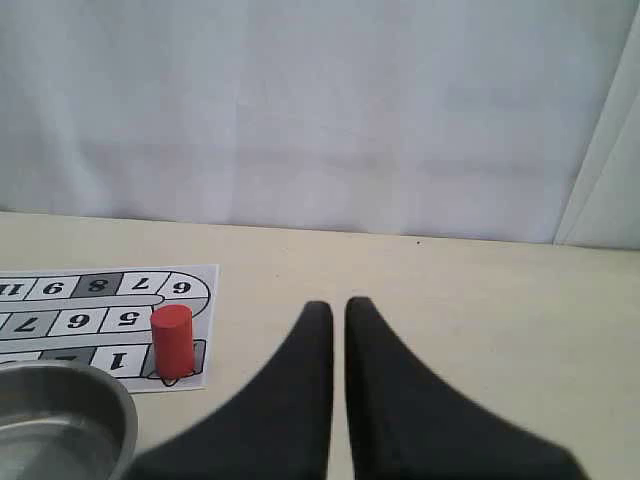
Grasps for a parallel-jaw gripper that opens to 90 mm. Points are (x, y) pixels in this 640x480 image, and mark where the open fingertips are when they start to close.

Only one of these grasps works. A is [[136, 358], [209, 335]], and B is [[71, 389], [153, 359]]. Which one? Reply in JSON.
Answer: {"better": "A", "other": "finger_hits_object"}

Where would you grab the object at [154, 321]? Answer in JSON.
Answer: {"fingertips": [[140, 350], [205, 339]]}

